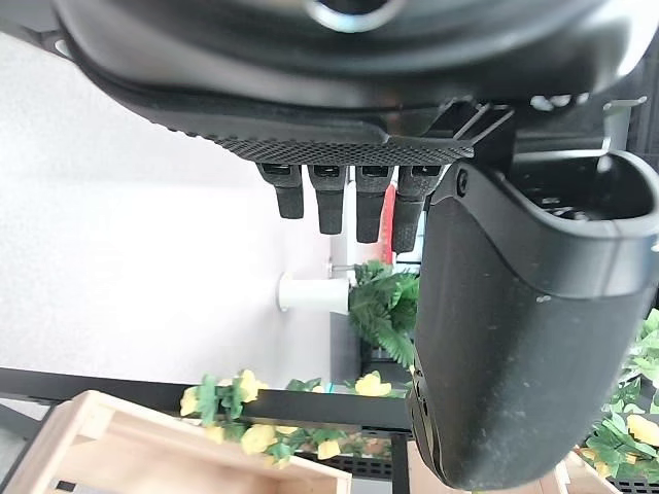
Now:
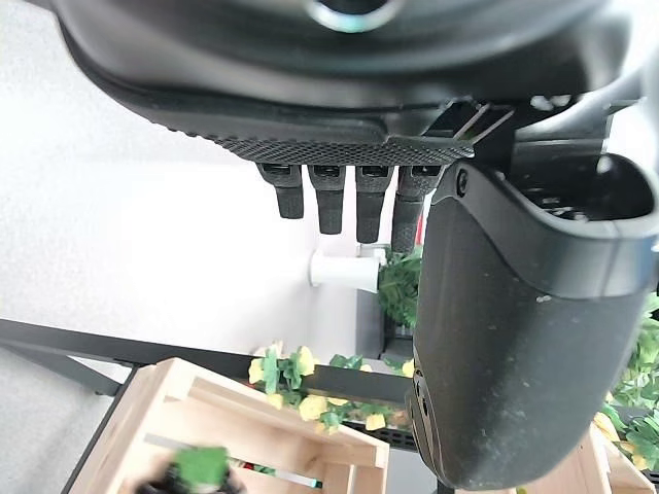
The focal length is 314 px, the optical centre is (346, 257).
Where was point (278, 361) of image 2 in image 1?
[217, 389]
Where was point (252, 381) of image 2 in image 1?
[185, 413]
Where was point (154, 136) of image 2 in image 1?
[100, 154]
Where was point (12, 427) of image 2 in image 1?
out of view
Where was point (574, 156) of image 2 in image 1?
on the gripper
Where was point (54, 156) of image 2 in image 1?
out of view
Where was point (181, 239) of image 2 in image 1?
[130, 263]
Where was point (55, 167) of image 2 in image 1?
out of view
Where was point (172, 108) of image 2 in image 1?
on the gripper
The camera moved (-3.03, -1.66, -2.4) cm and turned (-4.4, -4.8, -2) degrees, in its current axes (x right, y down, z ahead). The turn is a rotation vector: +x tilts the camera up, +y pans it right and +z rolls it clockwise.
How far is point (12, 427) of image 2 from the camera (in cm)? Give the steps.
Same point in image 1: out of view, so can't triangulate
Depth ~ 54.0 cm
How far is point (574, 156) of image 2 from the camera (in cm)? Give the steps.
Same point in image 1: it moves with the camera, so can't triangulate
Depth ~ 5.8 cm
